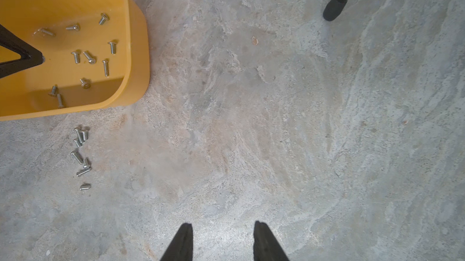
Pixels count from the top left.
How far should the fingers shift up or down, in the wrist frame, to be in line with the screws at 89,56?
[A] down: 3.1 cm [B] up: 3.1 cm
B
Would moving the gripper 40 cm in its pointing direction leave it still before the screws at 89,56?
[A] Yes [B] No
B
The screws at 89,56 is on the left or the right of the end effector?
[A] left [B] right
A
